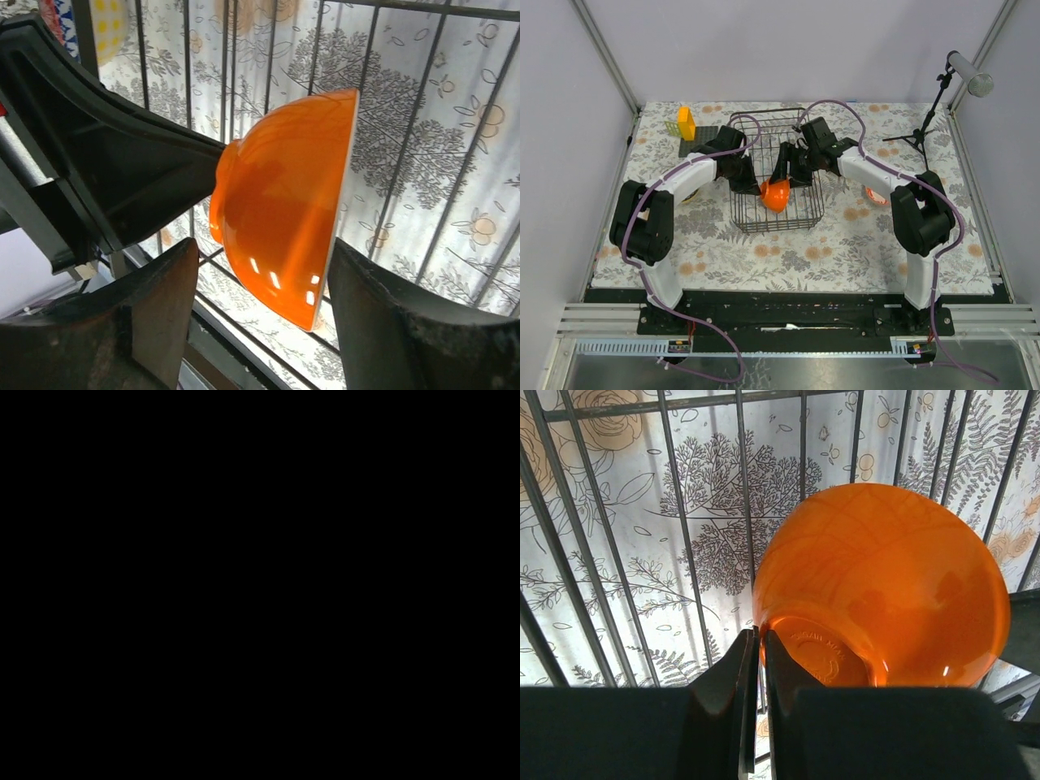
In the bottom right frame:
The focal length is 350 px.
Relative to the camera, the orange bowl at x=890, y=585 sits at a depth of 125 mm.
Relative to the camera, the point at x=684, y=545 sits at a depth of 180 mm.
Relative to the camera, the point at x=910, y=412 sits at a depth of 210 mm.
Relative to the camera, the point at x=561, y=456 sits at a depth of 137 mm.
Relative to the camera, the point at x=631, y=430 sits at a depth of 145 mm.
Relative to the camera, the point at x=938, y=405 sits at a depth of 218 mm.
